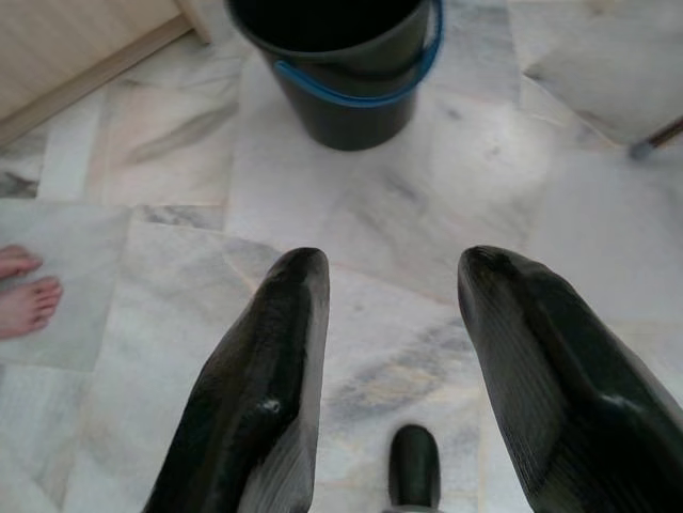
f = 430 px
What's the z-distance of the surface at (162,378) from the camera?
=> around 0.730 m
Could you estimate how far the surface at (132,437) is from the camera?
=> around 0.712 m
Could you estimate how far the surface at (171,324) is from the camera?
=> around 0.755 m
Say the depth of the surface at (84,419).
=> around 0.735 m
The surface at (514,201) is how far from the camera?
=> around 0.720 m
distance from camera to the surface at (106,275)?
=> around 0.810 m
If I'm looking through this camera, how far away is the surface at (551,84)?
=> around 0.790 m
